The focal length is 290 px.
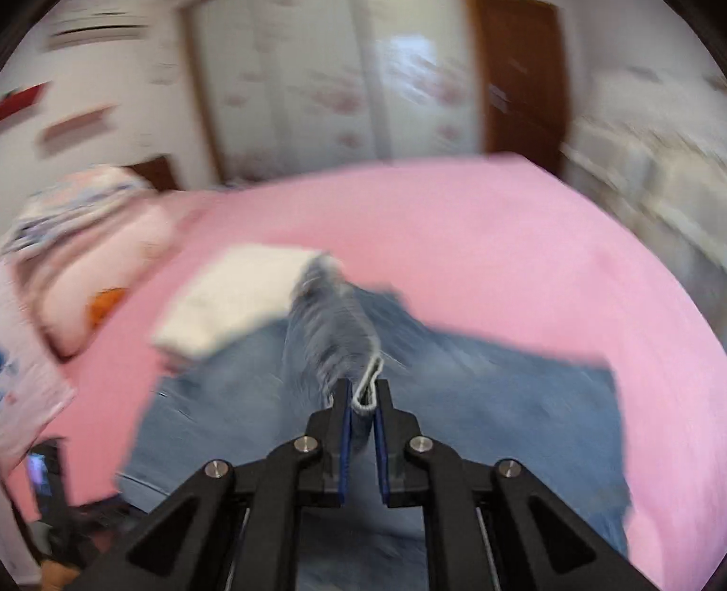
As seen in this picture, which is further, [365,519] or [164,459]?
[164,459]

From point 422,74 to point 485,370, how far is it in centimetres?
203.8

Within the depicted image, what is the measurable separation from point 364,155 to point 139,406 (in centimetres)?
204.9

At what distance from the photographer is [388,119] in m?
1.776

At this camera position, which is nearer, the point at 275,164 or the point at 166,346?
the point at 166,346

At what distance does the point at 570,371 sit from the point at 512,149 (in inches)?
103.64

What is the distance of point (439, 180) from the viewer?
1036 mm

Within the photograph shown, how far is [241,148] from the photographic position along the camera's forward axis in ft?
6.467

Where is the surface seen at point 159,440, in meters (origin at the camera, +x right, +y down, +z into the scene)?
(-0.269, 0.186, 0.277)

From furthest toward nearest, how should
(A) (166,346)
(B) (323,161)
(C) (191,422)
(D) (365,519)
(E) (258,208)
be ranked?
1. (B) (323,161)
2. (E) (258,208)
3. (A) (166,346)
4. (C) (191,422)
5. (D) (365,519)

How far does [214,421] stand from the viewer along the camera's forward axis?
0.992 ft

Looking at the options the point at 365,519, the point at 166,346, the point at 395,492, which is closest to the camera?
the point at 395,492

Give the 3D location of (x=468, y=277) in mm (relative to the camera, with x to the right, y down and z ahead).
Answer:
(185, -34, 490)

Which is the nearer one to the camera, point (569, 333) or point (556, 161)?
point (569, 333)

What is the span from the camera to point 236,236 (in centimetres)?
89.7

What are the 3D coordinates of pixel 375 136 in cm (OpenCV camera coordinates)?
(8.5, -114.0, 186.5)

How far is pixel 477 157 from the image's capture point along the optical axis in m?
1.847

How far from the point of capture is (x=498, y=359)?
333mm

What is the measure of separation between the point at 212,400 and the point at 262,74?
226.2 cm

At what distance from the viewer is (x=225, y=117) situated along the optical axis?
1.806 metres

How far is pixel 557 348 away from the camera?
325 millimetres

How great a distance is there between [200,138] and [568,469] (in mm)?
2622

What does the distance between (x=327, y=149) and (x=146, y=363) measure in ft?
6.392
